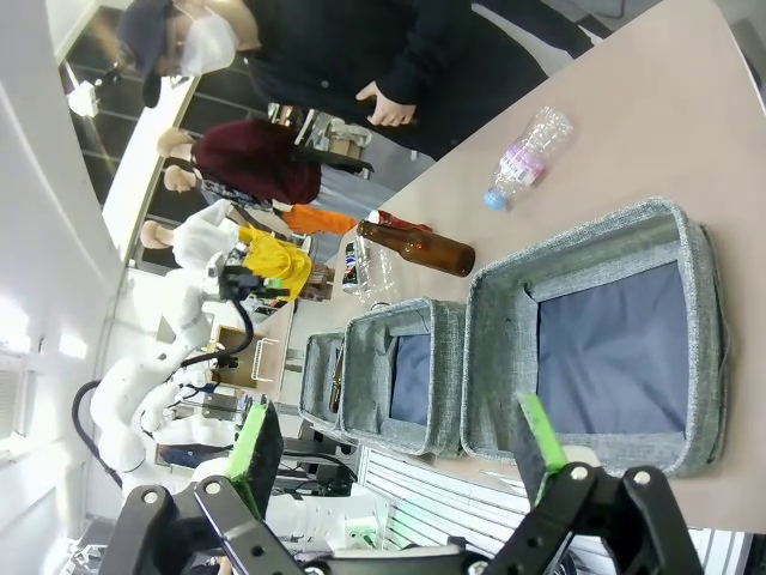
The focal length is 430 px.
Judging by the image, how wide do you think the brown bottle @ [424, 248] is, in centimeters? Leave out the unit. 5.0
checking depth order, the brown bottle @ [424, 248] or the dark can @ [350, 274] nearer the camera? brown bottle
